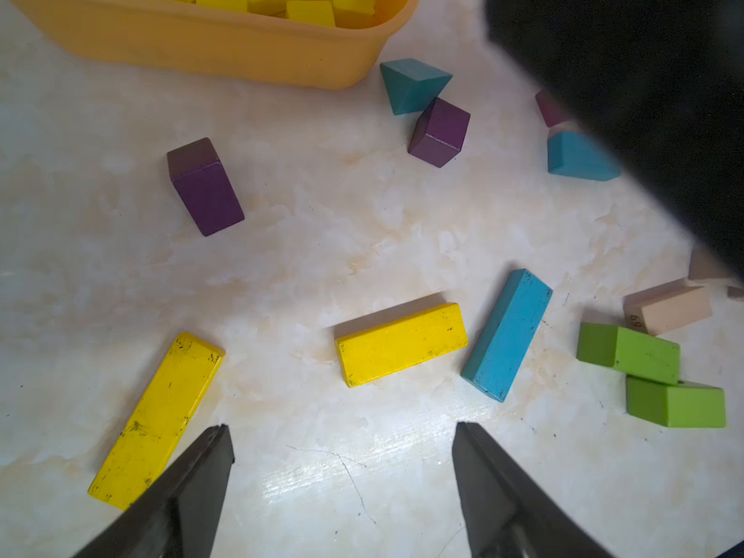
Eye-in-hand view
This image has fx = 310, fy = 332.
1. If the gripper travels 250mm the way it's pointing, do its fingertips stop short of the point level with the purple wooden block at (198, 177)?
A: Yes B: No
B
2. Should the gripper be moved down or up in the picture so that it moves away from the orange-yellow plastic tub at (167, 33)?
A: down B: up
A
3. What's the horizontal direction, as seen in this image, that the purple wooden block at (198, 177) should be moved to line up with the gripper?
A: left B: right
B
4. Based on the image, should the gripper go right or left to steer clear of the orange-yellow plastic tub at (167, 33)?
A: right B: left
A
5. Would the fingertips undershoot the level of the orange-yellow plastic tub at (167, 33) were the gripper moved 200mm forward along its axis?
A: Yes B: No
B
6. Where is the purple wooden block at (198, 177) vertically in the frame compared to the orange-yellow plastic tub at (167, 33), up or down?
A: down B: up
A
